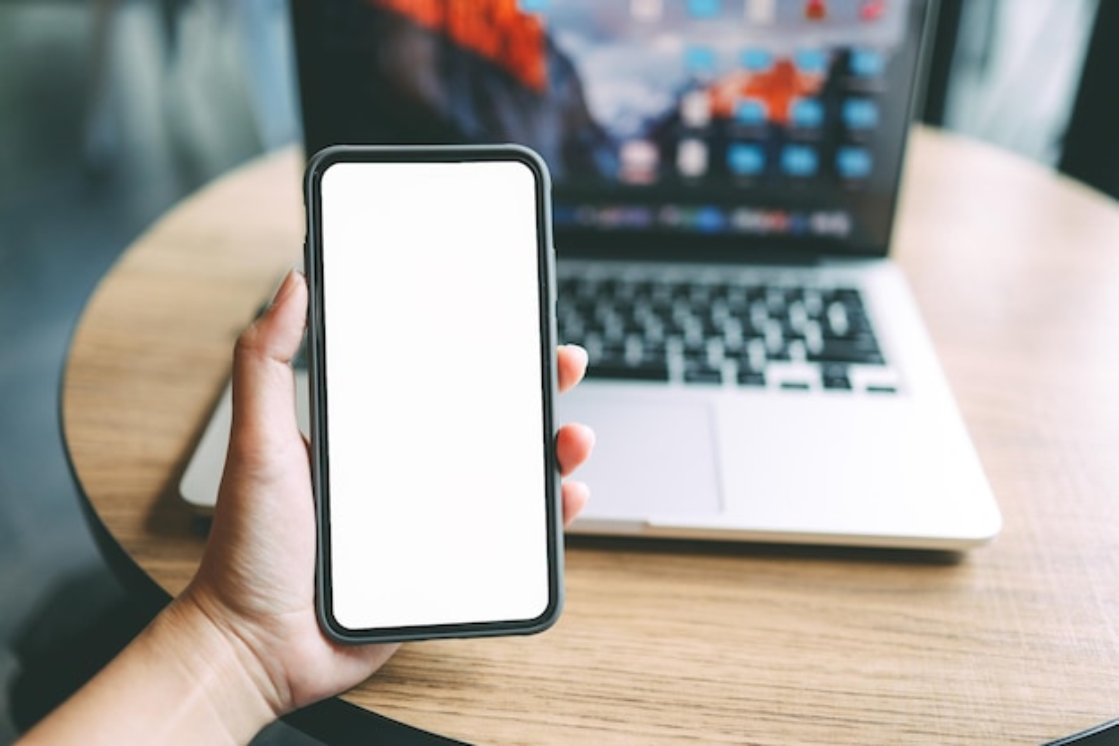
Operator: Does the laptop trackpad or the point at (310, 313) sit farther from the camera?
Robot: The laptop trackpad
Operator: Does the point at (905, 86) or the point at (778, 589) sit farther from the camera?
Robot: The point at (905, 86)
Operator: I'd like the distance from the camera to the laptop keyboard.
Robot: About 698 mm
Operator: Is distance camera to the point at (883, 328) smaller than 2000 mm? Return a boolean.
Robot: True
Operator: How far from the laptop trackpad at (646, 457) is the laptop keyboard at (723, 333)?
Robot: About 103 mm
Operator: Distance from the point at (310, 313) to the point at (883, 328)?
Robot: About 303 mm
